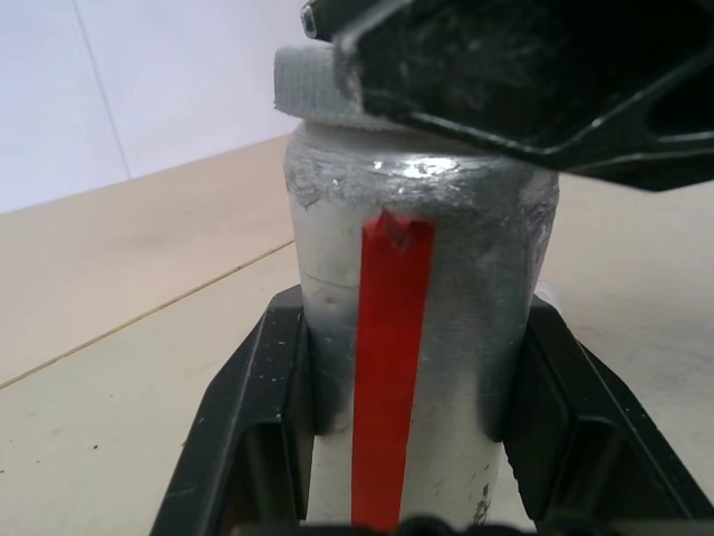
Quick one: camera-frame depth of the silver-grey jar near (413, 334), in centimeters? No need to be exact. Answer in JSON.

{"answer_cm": 6}

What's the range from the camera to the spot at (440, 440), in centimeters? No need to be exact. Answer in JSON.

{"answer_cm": 7}

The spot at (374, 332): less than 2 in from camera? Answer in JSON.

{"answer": false}

